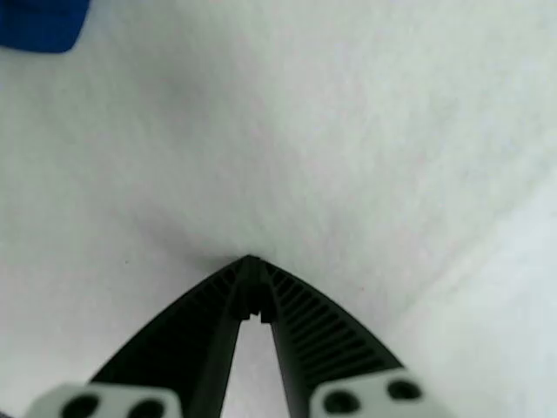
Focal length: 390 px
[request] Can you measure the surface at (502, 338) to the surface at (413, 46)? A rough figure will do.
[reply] 0.09 m
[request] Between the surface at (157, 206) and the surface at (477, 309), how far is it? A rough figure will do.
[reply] 0.10 m
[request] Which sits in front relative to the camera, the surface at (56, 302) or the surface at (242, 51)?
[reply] The surface at (242, 51)
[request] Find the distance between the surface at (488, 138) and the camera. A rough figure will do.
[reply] 0.10 m
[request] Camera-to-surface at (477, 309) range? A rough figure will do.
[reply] 0.12 m
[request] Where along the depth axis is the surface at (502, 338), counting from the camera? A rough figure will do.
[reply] 0.13 m
